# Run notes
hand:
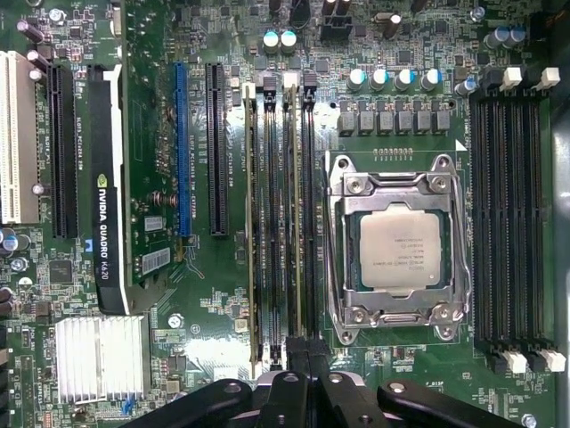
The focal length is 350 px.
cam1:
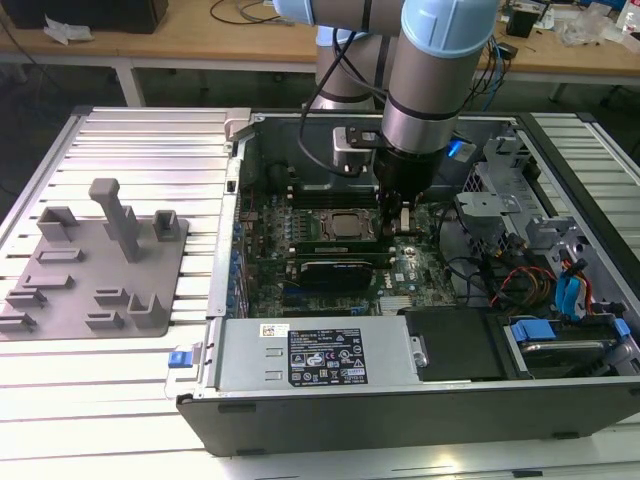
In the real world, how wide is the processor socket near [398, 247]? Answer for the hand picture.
4.4 cm
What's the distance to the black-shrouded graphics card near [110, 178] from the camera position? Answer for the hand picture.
12.1 cm
